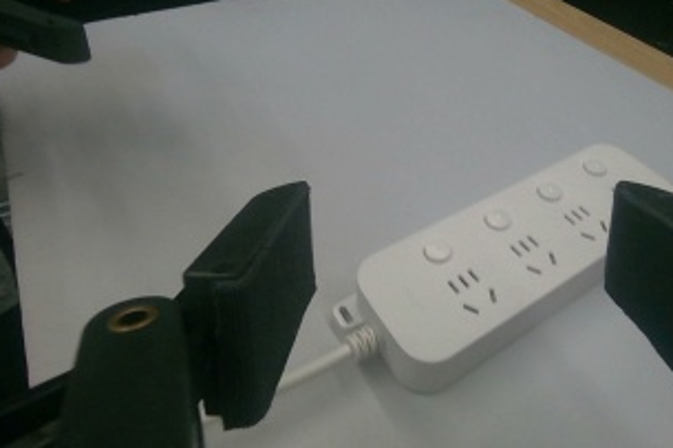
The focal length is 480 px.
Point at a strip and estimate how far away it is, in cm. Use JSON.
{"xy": [508, 259], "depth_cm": 25.4}
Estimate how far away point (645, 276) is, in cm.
8.7
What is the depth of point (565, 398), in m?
0.233
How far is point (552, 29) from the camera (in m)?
0.535
